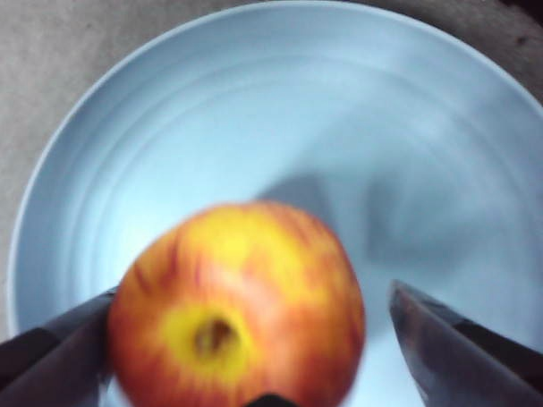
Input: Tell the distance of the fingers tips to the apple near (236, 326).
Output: 0.046m
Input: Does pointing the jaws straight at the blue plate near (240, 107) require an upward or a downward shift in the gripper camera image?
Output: Up
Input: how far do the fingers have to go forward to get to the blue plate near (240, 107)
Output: 0.042m
